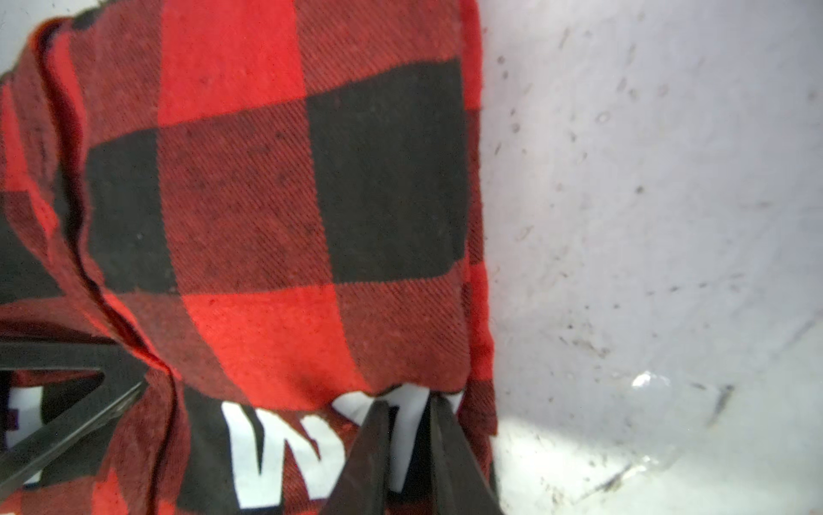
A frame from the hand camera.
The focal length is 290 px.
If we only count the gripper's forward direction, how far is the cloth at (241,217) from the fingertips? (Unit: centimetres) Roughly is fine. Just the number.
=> 1
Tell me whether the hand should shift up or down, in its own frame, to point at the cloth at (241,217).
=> up
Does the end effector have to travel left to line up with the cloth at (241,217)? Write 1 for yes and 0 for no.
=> 1
